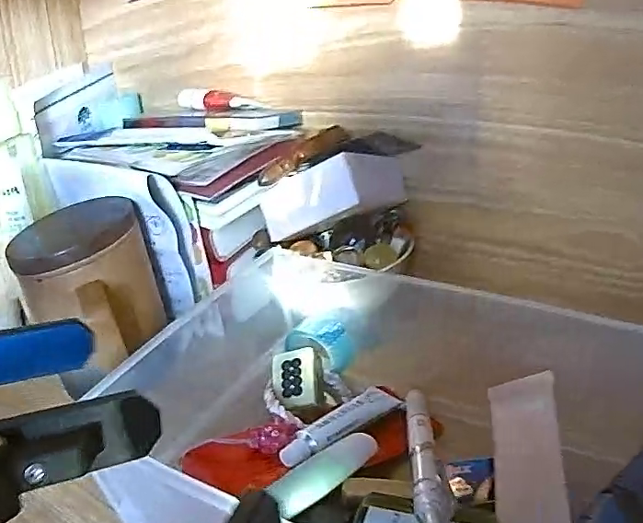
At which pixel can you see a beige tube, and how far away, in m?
[529,474], 0.215 m

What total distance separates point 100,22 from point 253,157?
0.273 m

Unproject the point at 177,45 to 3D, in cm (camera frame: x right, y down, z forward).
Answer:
(-13.2, -19.1, 46.6)

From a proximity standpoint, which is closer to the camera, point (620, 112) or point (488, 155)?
point (620, 112)

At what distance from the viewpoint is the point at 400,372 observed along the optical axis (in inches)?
12.60

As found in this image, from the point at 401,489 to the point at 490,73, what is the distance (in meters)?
0.252

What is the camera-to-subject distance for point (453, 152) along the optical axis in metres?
0.370

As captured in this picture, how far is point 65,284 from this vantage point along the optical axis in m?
0.307

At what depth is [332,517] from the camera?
212 millimetres

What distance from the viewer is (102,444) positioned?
0.131 meters

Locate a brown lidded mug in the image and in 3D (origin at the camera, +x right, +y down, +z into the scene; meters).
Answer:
(93, 273), at (-0.133, 0.002, 0.312)

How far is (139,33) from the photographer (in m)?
0.485

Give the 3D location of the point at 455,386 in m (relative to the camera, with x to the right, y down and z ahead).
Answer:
(0.073, 0.068, 0.299)

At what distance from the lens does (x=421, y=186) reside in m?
0.393

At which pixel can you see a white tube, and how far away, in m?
[337, 424], 0.262 m

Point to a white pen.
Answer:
(424, 452)

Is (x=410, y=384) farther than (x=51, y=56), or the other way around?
(x=51, y=56)

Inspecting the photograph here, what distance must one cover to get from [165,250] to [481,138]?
0.220 meters

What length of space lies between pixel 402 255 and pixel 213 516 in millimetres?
219

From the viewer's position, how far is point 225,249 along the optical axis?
0.389 metres

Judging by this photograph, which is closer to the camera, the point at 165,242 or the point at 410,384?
the point at 410,384
